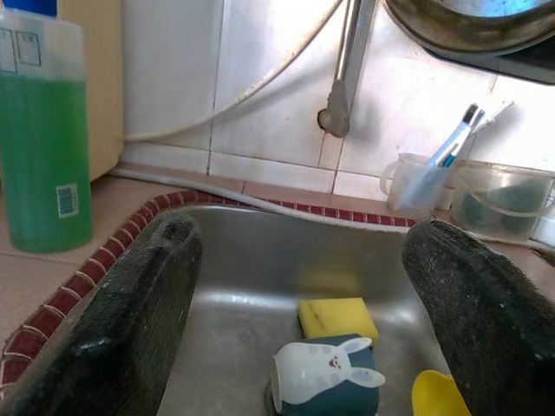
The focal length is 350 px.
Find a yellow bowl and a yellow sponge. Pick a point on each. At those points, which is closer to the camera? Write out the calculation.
Yellow bowl: at (428, 385), depth ≈ 34.9 cm
Yellow sponge: at (324, 316), depth ≈ 46.8 cm
Comparison: 34.9 < 46.8
Answer: yellow bowl
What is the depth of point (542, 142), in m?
0.517
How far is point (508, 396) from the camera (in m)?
0.063
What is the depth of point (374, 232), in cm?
46.5
